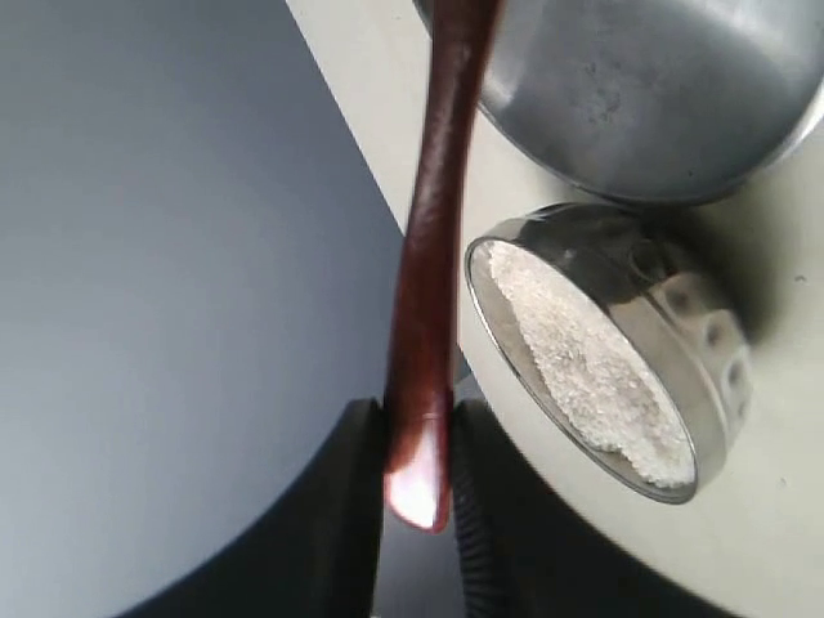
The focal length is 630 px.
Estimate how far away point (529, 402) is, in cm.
60.4
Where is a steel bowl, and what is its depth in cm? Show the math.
Pixel: (622, 258)
Opposite edges: (533, 214), (717, 470)
Size in the image = sqrt((717 - 533)^2 + (470 - 214)^2) = 315 px
Real size ≈ 11.5 cm
Distance from the camera = focal length * real size / size in the image = 630 * 11.5 / 315 = 23.0 cm
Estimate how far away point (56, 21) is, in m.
0.671
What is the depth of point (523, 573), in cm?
6.6
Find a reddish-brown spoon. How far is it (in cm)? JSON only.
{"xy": [421, 346], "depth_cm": 11.3}
